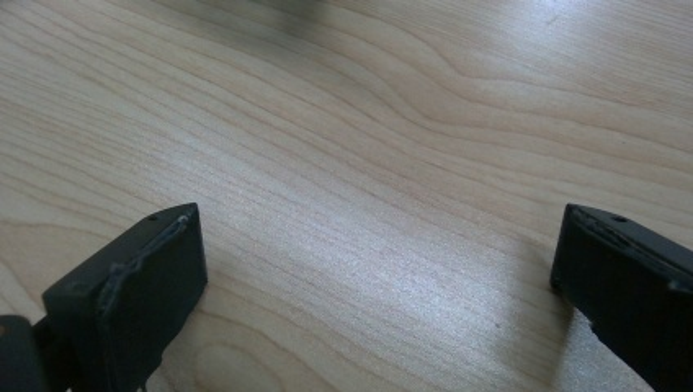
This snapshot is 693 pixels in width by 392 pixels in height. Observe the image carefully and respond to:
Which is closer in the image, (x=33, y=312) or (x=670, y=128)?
(x=33, y=312)

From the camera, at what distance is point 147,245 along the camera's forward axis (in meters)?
0.066

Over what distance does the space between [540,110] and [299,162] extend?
0.085 m

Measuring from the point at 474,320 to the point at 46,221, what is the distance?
5.00 inches

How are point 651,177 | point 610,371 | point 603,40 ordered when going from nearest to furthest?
point 610,371 → point 651,177 → point 603,40

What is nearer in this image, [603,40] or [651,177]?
[651,177]

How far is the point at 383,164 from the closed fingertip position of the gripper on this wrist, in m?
0.017

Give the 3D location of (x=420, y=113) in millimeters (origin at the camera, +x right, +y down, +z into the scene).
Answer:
(26, -28, 123)

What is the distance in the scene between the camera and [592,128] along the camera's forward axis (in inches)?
4.72

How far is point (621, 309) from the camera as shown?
0.065m

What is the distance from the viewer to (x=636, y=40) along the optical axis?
0.138 meters

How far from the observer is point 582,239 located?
2.88 inches

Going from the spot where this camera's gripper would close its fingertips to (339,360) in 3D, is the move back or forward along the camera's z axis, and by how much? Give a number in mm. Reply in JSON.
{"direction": "back", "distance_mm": 23}

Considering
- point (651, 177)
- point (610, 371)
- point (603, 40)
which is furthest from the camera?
point (603, 40)

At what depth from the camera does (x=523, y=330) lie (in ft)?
0.302

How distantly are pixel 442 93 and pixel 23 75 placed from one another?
0.508 feet

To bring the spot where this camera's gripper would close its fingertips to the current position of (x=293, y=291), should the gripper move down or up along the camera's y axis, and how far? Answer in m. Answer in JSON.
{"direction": "down", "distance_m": 0.020}

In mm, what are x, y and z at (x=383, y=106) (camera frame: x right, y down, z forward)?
(13, -31, 124)

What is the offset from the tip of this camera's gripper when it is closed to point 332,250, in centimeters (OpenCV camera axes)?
(-1.3, 0.9, -1.1)

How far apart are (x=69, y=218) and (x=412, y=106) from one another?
115mm

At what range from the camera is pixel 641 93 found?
12.6cm

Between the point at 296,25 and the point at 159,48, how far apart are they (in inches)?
2.14

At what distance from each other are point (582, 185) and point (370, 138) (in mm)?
68

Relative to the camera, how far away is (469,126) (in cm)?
12.0

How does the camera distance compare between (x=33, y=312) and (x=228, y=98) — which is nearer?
(x=33, y=312)

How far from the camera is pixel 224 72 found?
132mm

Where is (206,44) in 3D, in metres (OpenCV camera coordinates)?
(-0.054, -0.059, 0.138)
